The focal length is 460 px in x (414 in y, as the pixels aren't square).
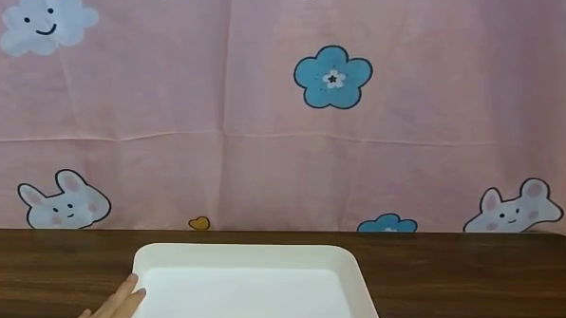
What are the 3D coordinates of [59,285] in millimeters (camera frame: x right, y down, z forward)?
(-276, 173, 514)

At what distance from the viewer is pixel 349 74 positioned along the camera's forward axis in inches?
21.38

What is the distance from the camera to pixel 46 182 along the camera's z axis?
0.552 metres

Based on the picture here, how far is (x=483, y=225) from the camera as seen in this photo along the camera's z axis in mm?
713

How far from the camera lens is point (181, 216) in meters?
0.624

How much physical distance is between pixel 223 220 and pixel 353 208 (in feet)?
0.601

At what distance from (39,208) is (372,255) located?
1.500 ft

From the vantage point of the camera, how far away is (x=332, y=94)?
21.94 inches

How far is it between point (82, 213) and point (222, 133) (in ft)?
0.775

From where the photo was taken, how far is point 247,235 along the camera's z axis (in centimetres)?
63.1

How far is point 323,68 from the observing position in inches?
21.25

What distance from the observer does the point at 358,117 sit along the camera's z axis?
57.6cm

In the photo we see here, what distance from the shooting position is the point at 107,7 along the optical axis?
0.454m

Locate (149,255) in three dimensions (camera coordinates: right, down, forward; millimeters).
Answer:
(-158, 127, 520)

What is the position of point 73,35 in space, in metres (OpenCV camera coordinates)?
(-0.216, -0.143, 0.459)
